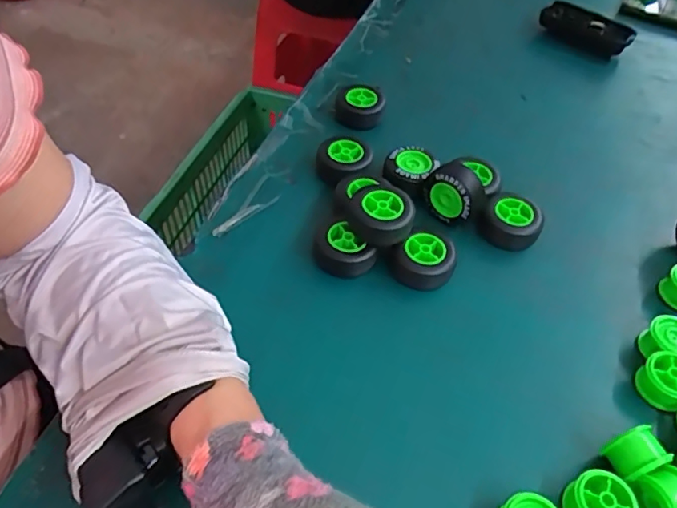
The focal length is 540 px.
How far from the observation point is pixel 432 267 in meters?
0.387

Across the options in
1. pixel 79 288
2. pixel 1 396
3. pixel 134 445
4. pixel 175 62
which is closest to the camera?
pixel 134 445

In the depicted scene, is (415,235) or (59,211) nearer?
(59,211)

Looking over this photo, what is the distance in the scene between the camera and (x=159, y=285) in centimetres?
31.7

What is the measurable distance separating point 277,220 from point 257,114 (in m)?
0.738

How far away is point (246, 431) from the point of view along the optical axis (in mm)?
244

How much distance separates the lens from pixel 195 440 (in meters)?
0.242

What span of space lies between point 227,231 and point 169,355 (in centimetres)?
17.1

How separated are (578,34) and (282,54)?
101.0cm

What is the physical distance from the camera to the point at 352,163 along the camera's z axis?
46.1cm

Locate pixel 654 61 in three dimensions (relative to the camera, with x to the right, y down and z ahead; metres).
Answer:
(0.392, -0.239, 0.662)

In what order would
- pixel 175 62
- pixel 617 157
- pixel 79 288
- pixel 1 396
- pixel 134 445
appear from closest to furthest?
pixel 134 445
pixel 79 288
pixel 1 396
pixel 617 157
pixel 175 62

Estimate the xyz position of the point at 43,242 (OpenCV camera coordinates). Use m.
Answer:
(-0.177, -0.007, 0.322)

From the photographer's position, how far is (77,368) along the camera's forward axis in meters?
0.301

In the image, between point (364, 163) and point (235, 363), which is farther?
point (364, 163)

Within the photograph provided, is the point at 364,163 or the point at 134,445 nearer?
the point at 134,445

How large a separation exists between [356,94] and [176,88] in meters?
1.457

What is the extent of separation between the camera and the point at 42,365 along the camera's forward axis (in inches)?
12.41

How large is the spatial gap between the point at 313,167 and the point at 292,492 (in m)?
0.320

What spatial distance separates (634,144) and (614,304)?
22.4 cm

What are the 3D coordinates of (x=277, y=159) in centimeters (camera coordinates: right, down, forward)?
(-5.6, -8.7, 49.6)

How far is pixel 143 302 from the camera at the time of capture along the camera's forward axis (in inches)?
11.89

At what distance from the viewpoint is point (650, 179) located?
51.5 cm
